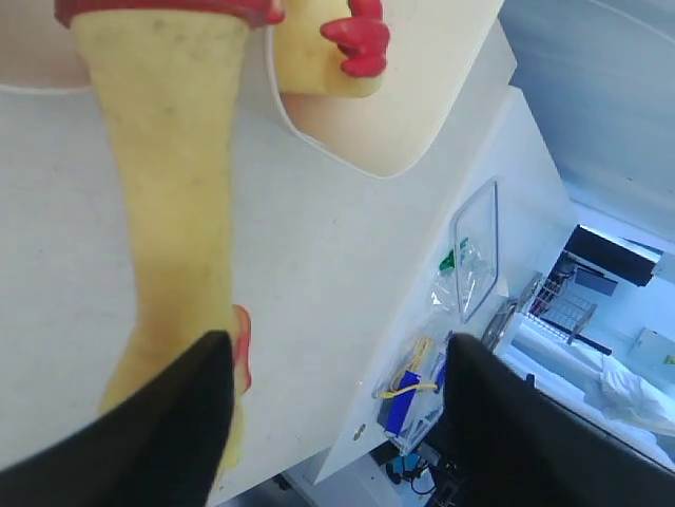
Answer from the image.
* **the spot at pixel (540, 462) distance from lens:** 2.8 inches
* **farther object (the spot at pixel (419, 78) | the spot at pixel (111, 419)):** The spot at pixel (419, 78)
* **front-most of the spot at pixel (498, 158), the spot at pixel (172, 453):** The spot at pixel (172, 453)
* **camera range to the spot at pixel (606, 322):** 170.4 inches
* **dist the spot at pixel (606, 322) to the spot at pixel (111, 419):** 191.9 inches
